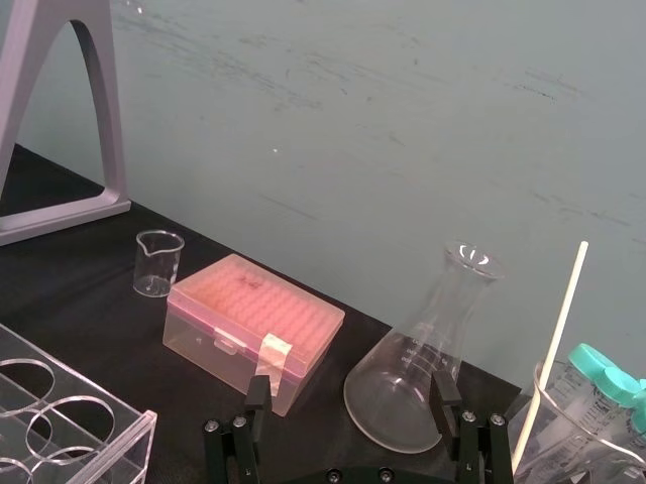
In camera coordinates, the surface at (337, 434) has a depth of 288mm.
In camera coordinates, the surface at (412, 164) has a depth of 620mm.
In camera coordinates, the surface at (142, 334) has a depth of 309mm.
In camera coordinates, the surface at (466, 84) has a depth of 560mm.
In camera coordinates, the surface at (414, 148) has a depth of 612mm.
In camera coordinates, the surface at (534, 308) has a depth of 626mm.
